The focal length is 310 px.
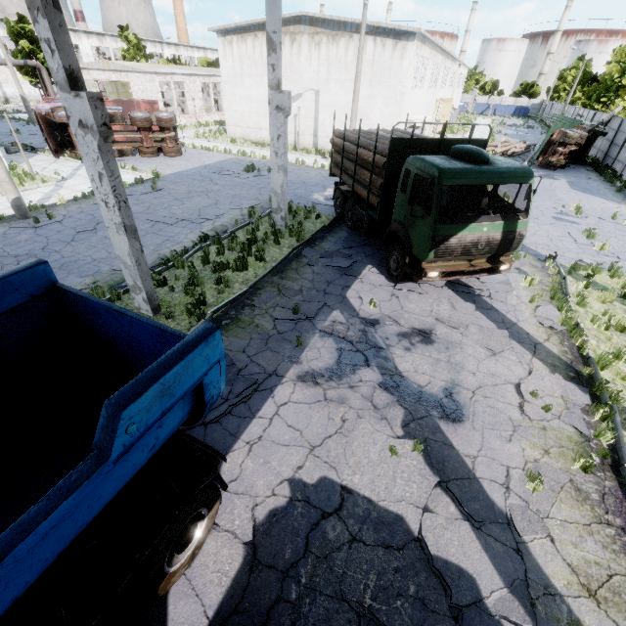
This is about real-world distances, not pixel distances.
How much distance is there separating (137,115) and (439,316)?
2408 cm

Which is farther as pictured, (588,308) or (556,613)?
(588,308)

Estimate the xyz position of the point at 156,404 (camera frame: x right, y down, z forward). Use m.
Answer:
(-1.27, 0.74, 2.55)

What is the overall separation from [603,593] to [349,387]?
14.8 feet

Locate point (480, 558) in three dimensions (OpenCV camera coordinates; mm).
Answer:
(2338, 3416, 4363)

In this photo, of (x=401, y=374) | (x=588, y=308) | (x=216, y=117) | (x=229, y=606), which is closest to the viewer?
(x=229, y=606)

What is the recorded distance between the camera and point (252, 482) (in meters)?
5.04

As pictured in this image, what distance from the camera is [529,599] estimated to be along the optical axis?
4004 millimetres

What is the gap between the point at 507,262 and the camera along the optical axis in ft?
29.2

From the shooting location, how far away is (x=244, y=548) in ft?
14.2

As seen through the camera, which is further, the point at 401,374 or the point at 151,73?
the point at 151,73

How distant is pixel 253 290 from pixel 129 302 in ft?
11.3

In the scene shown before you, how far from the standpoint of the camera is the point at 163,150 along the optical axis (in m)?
23.3

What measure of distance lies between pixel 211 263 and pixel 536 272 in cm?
1153

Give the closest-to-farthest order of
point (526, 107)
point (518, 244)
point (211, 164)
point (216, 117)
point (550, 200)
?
point (518, 244) → point (550, 200) → point (211, 164) → point (216, 117) → point (526, 107)

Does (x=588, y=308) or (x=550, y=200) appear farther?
(x=550, y=200)

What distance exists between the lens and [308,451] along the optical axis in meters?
5.51

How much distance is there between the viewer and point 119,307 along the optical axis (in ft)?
12.1

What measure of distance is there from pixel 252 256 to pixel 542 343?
361 inches

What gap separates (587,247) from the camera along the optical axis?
13.4m

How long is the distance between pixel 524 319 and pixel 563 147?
25375mm

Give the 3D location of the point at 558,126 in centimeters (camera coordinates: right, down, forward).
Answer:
(2247, -1702, 2859)

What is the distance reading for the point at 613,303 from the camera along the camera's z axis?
32.4 feet
